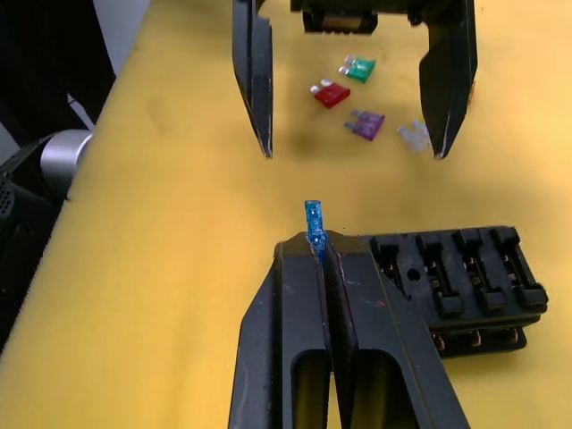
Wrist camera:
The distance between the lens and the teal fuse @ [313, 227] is 0.103 meters.
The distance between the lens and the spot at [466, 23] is 0.146 meters.
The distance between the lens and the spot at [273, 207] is 0.170 meters.
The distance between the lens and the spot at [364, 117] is 0.203 meters.
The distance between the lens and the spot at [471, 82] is 0.147 meters.
